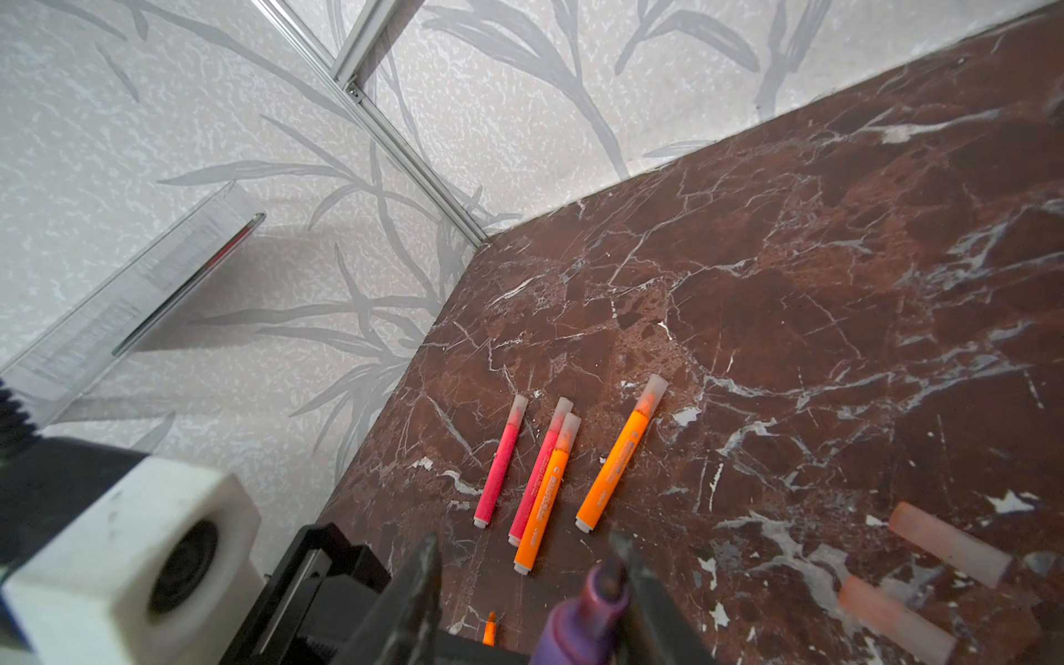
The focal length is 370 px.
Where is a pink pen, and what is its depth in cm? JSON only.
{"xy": [496, 474], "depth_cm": 38.3}
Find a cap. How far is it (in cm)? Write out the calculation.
Pixel: (655, 389)
Opposite edges: (642, 413), (661, 377)
Size in the image = √((661 - 642)² + (413 - 377)²) = 41 px
Real size ≈ 3.4 cm
Depth = focal length × real size / size in the image = 370 × 3.4 / 41 = 30.7 cm
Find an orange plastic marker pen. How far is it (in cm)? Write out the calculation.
Pixel: (589, 513)
Opposite edges: (581, 529), (660, 377)
Size in the image = √((660 - 581)² + (529 - 377)²) = 171 px
Real size ≈ 13.3 cm
Depth = focal length × real size / size in the image = 370 × 13.3 / 171 = 28.8 cm
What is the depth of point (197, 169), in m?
0.580
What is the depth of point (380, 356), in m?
0.755
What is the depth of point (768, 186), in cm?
38.3
